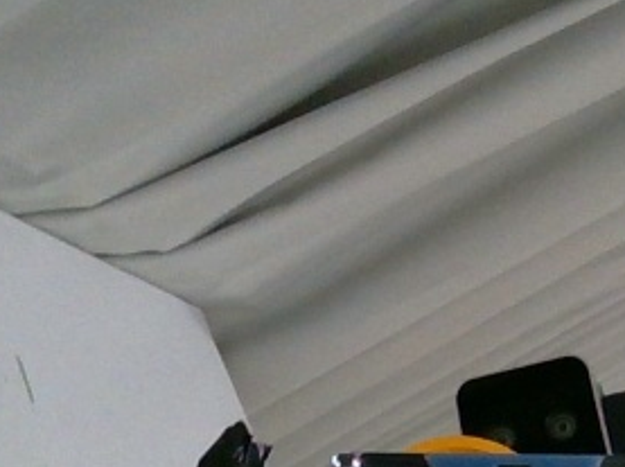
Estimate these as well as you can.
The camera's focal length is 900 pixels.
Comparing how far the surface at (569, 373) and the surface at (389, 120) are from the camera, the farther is the surface at (389, 120).
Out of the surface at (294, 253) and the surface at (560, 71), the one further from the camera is the surface at (294, 253).
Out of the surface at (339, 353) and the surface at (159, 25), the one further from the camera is the surface at (339, 353).
